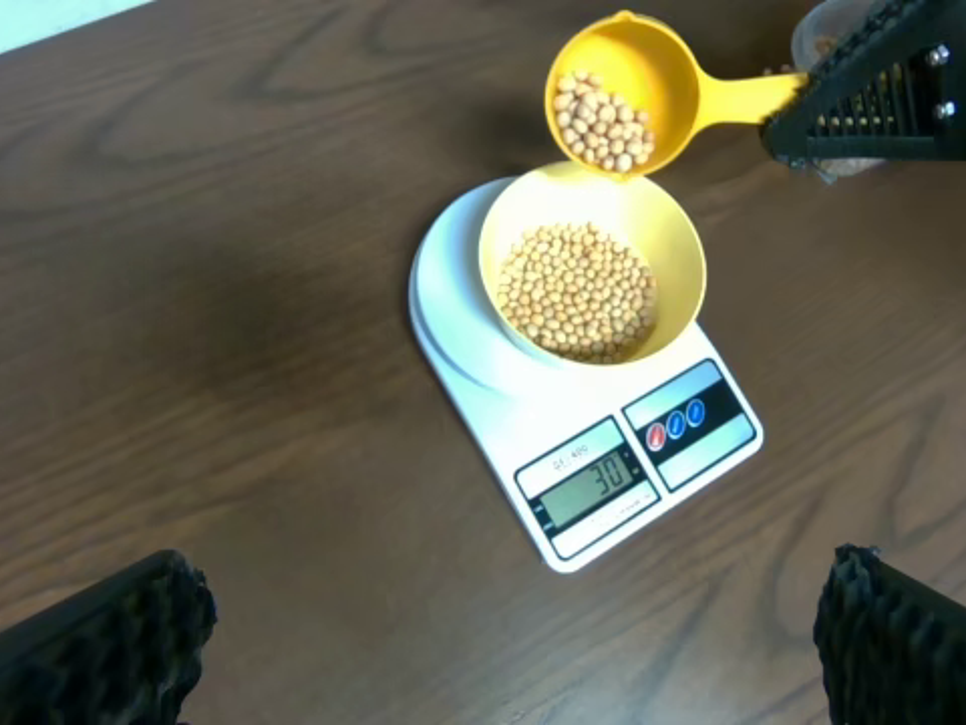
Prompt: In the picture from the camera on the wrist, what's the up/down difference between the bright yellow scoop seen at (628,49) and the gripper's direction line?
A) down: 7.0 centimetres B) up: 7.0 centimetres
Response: B

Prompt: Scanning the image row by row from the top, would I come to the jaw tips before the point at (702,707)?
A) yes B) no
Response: A

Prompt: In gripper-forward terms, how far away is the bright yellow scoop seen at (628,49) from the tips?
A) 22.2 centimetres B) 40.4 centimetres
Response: A

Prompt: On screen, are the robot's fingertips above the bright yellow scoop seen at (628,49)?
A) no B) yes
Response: A

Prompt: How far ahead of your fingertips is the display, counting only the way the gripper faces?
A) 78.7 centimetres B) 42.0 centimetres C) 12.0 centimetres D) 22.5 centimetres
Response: D

